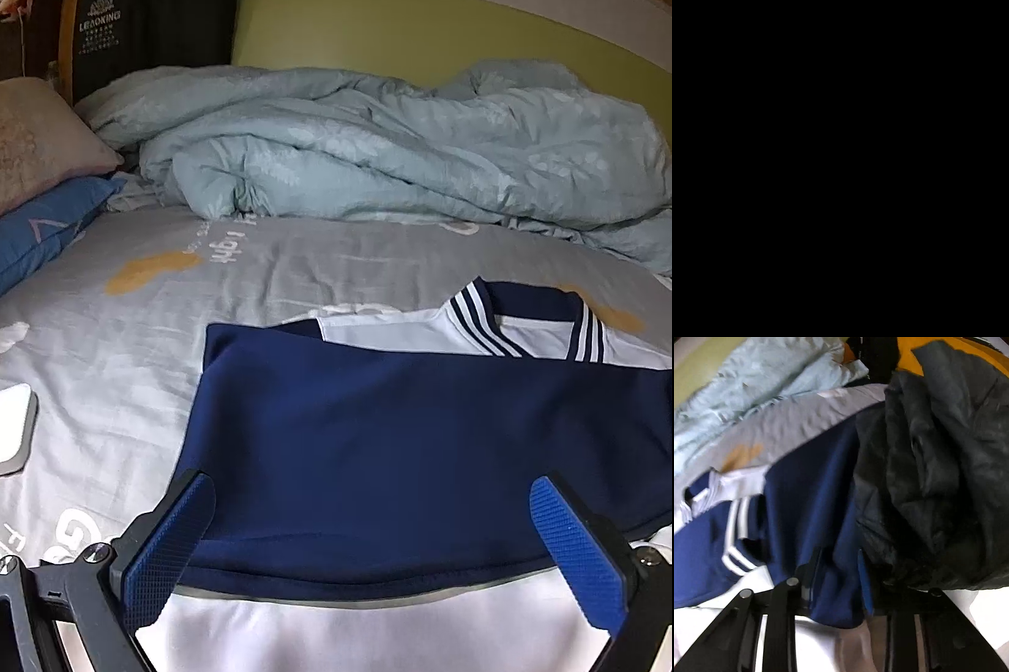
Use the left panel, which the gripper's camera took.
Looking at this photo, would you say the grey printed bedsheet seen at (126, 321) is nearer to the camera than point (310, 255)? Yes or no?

Yes

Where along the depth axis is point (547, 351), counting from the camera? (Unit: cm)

32.7 cm

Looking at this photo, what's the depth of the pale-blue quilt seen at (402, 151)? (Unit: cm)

53.5 cm

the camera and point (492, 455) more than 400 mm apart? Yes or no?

No

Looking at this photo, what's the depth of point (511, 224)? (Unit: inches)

23.9 in

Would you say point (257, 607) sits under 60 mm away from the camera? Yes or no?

No

